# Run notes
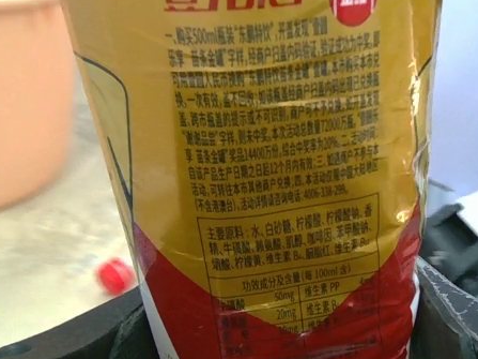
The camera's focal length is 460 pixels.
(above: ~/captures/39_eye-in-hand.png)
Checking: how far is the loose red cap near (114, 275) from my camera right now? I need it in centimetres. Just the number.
45.3
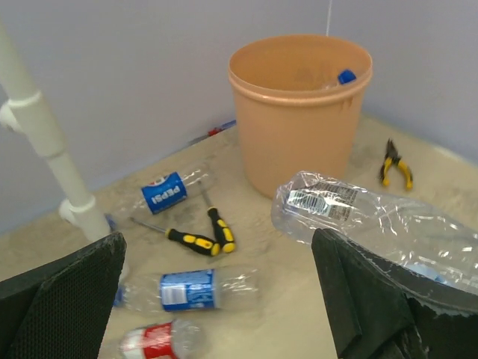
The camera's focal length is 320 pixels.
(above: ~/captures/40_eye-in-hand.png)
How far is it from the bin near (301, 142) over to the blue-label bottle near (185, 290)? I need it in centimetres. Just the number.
28.4
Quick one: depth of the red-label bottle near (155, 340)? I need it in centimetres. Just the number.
39.5
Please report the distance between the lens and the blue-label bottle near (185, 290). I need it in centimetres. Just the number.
45.1
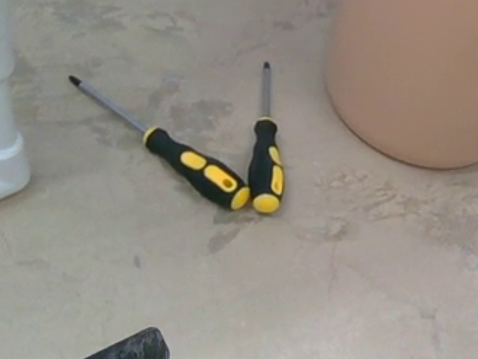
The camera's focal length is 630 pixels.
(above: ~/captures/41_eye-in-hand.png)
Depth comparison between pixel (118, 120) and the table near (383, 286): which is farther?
pixel (118, 120)
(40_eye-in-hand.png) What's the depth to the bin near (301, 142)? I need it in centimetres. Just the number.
51.4
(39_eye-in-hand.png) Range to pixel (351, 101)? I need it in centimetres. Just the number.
6.6
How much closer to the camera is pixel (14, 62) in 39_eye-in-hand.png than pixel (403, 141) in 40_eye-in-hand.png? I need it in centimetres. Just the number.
33.5
